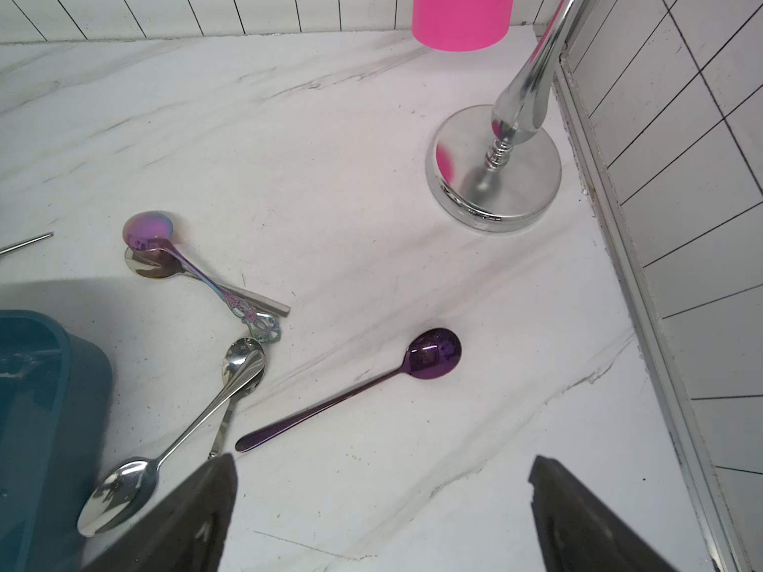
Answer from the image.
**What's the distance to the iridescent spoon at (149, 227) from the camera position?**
In camera coordinates, the iridescent spoon at (149, 227) has a depth of 332 millimetres.

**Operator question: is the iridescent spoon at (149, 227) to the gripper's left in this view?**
Yes.

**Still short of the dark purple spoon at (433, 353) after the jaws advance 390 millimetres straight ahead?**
No.

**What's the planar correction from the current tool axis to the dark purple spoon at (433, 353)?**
In the gripper's frame, pointing the fingers straight at the dark purple spoon at (433, 353) calls for a shift of 43 millimetres to the right and 91 millimetres down.

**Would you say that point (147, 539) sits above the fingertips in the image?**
No.

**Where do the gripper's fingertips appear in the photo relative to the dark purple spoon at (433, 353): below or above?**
In the photo, the gripper's fingertips are below the dark purple spoon at (433, 353).

